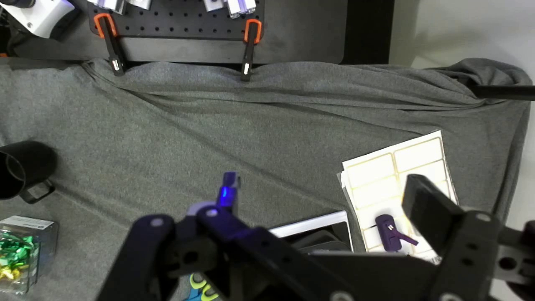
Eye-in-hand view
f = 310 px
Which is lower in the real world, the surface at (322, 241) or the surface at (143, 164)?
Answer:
the surface at (143, 164)
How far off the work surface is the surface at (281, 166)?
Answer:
about 0.0 in
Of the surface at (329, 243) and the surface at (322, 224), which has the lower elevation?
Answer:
the surface at (322, 224)
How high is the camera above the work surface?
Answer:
about 24.0 in
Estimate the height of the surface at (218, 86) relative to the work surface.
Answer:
about 0.8 in
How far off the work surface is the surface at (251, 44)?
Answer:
about 1.0 in
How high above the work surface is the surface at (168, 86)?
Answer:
about 0.6 in
